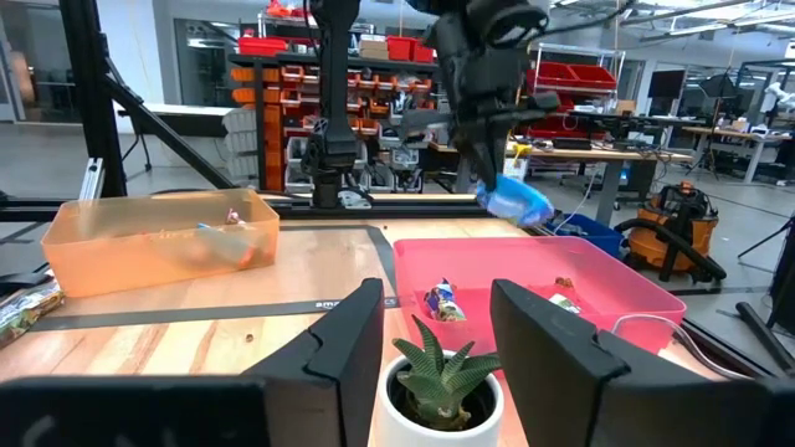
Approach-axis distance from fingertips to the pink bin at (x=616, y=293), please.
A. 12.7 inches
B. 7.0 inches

A.

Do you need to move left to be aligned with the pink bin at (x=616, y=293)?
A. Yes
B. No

B.

